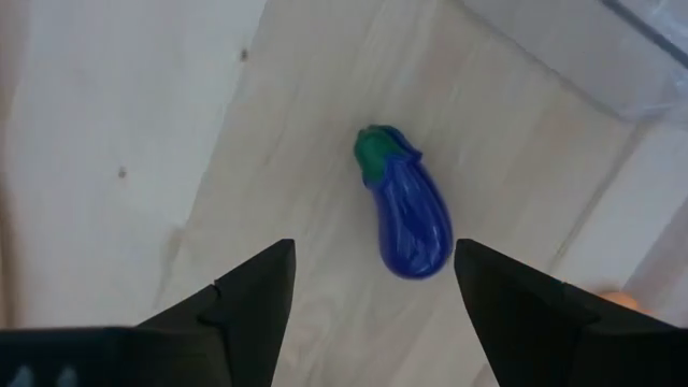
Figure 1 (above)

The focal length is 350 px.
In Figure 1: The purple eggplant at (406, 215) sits 159mm from the camera.
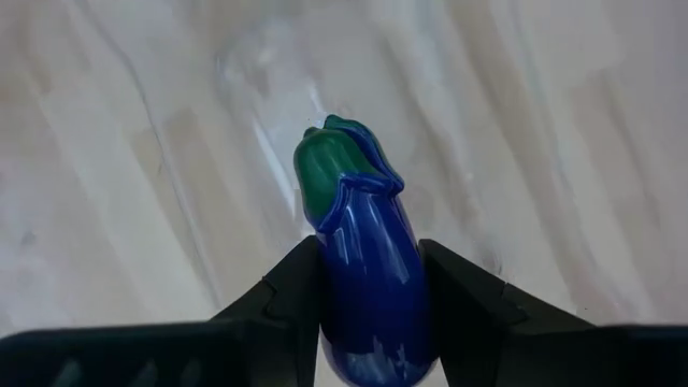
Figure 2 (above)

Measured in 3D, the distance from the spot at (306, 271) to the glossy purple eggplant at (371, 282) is 16mm.
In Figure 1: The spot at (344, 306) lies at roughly 194mm from the camera.
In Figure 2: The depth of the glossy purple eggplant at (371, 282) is 87mm.
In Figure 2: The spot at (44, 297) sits 254mm from the camera.
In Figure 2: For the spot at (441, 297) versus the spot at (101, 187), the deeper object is the spot at (101, 187).
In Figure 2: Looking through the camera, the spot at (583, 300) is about 241mm away.
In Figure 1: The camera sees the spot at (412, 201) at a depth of 157mm.
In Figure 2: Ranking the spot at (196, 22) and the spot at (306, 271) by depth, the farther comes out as the spot at (196, 22).
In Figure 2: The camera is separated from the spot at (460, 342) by 76mm.
